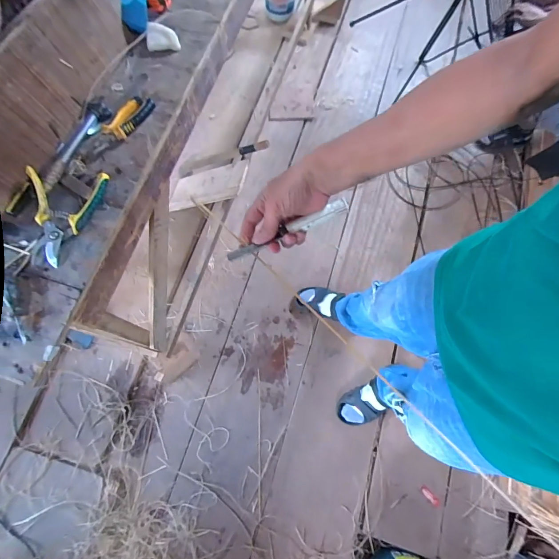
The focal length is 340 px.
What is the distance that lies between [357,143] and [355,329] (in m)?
0.801

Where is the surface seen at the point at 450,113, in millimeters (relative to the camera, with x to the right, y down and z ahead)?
(181, -176, 357)

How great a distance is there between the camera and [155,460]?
1128 millimetres

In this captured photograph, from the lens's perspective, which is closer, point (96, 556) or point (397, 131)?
point (397, 131)

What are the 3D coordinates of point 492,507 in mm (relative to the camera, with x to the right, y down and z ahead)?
(685, 732, 1085)

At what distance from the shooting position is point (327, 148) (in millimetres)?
426

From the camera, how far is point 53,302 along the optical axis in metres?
0.562

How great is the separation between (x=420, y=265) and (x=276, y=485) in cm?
87.0

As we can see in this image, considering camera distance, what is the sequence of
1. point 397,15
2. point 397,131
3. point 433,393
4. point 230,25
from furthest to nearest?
point 397,15, point 230,25, point 433,393, point 397,131

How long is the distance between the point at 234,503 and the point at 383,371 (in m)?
0.641

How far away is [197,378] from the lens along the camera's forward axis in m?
1.195

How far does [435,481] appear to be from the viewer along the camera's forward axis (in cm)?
111.3

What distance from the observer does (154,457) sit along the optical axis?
1132mm

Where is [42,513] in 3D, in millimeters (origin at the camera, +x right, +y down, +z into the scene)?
(-739, 731, 1055)

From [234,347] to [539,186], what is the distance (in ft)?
4.506

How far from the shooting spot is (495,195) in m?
1.415

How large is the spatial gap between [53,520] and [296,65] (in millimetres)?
1988

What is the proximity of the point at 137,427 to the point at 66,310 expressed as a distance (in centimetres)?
76.6

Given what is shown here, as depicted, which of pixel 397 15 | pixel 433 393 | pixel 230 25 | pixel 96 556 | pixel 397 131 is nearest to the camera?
pixel 397 131

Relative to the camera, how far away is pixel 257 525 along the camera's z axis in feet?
3.487

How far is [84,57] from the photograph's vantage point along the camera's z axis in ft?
2.166

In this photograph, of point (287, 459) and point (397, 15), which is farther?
point (397, 15)

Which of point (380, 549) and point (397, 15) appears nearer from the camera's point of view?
point (380, 549)
